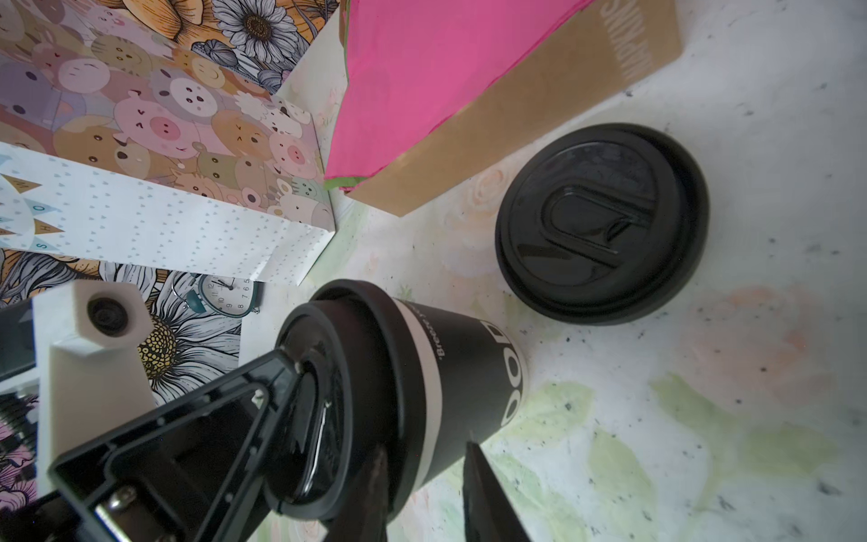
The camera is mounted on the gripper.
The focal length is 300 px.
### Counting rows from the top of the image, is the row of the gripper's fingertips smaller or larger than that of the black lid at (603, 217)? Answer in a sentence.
The row number is larger for the gripper's fingertips.

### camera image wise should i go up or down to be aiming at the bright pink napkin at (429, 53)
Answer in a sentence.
In the wrist camera frame, the gripper points at the bright pink napkin by going up.

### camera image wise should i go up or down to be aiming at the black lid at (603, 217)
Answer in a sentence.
In the wrist camera frame, the gripper points at the black lid at (603, 217) by going up.

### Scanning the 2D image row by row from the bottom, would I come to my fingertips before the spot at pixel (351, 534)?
No.

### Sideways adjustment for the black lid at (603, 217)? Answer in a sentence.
Seen from the wrist camera, the black lid at (603, 217) is offset from the fingertips by 7.6 cm right.

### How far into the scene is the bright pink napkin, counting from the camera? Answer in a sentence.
From the lens, the bright pink napkin is about 21.0 cm away.

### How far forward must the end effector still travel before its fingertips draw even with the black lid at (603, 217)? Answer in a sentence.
In the gripper's forward direction, the gap from the tips to the black lid at (603, 217) measures 6.8 cm.

